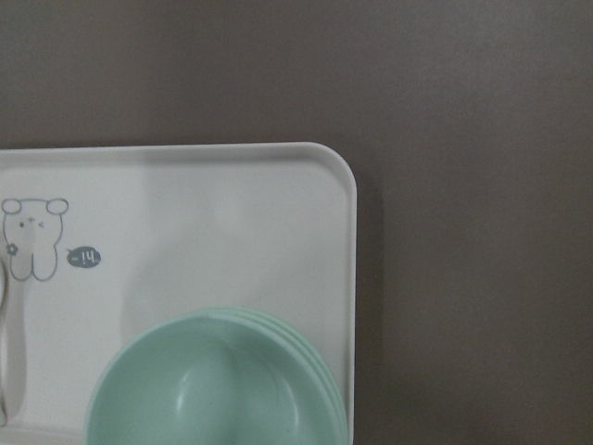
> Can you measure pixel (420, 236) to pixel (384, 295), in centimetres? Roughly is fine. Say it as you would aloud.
Four centimetres
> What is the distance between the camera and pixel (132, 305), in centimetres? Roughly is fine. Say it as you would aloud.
Thirty-one centimetres
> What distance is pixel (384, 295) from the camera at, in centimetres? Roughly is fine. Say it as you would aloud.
Twenty-eight centimetres
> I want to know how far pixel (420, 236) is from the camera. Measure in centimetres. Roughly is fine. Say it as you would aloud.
Twenty-eight centimetres
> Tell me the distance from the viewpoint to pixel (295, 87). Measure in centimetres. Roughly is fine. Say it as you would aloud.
Thirty centimetres
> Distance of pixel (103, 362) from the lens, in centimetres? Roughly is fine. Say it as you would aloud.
Thirty-two centimetres
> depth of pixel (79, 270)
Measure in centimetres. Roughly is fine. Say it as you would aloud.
Thirty-two centimetres
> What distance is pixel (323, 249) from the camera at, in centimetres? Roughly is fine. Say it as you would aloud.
Twenty-nine centimetres
